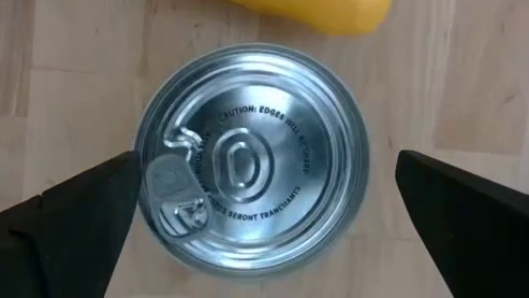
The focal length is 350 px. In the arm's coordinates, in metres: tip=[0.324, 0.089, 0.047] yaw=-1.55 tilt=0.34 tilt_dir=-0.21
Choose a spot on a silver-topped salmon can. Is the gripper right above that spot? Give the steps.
Silver-topped salmon can: pixel (252, 164)
Spot straight below the gripper: (260, 156)
Error right in the image ≈ -0.002 m
Error up in the image ≈ -0.002 m
Image right, in the arm's axes = (cos(yaw), sin(yaw)) = (cos(-1.55), sin(-1.55)) = (0.021, -1.000)
Image up, in the arm's axes = (-sin(yaw), cos(yaw)) = (1.000, 0.021)
Move = error right × image right + error up × image up = -0.002 × (0.021, -1.000) + (-0.002) × (1.000, 0.021) = (-0.002, 0.002) m
Target = tip + move = (0.324, 0.089) + (-0.002, 0.002) = (0.322, 0.091) m
Distance to move = √((-0.002)² + 0.002²) = 0.003 m
Lined up (within 0.02 m)? 0.003 < 0.02, so yes
